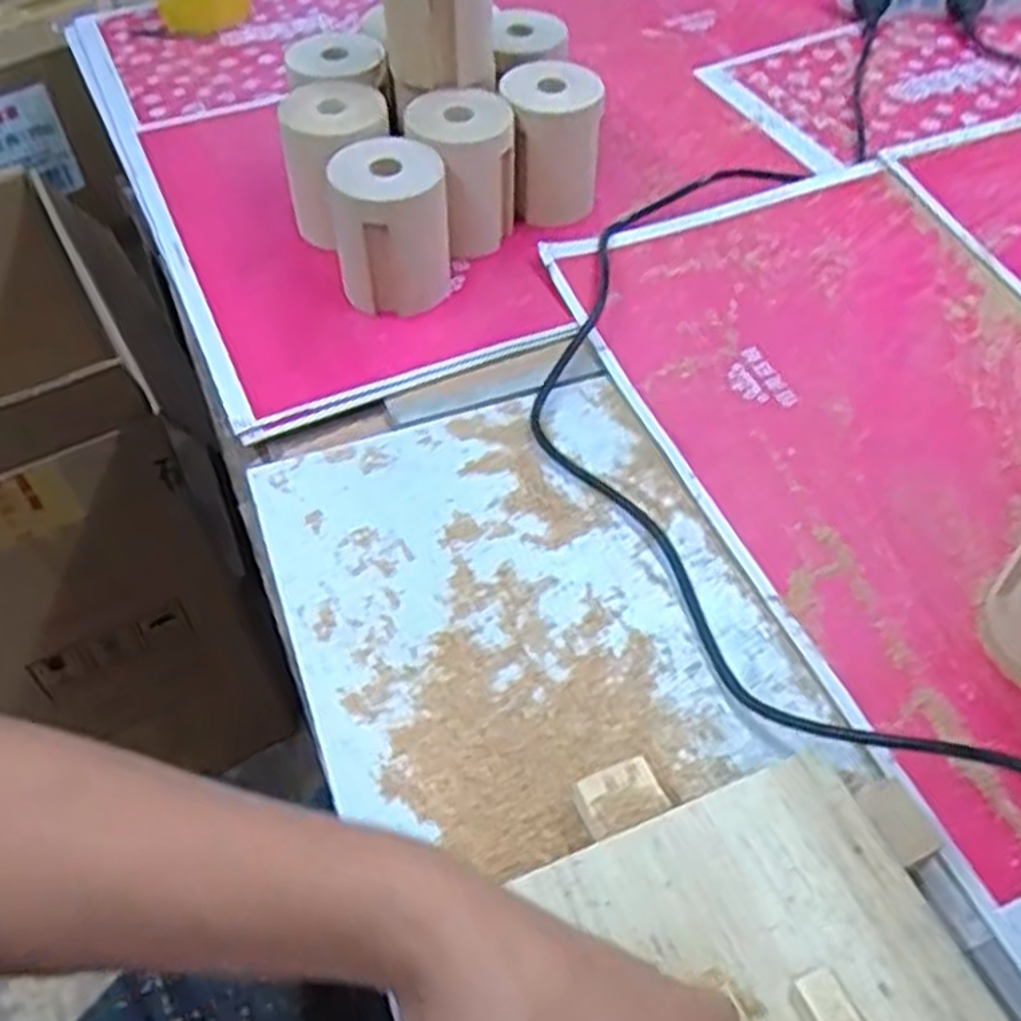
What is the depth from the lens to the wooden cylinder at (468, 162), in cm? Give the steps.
Edge pixels: (433, 91), (494, 252)
Real span across the view ≈ 13.0 cm
Span in pixels = √((494 - 433)² + (252 - 91)²) = 172 px
Focal length ≈ 970 px
Depth = focal length × real span / span in pixels = 970 × 13.0 / 172 = 73.3 cm
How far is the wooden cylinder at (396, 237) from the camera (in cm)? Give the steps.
Edge pixels: (383, 136), (396, 315)
Real span across the view ≈ 12.8 cm
Span in pixels = √((396 - 383)² + (315 - 136)²) = 179 px
Depth = focal length × real span / span in pixels = 970 × 12.8 / 179 = 69.4 cm
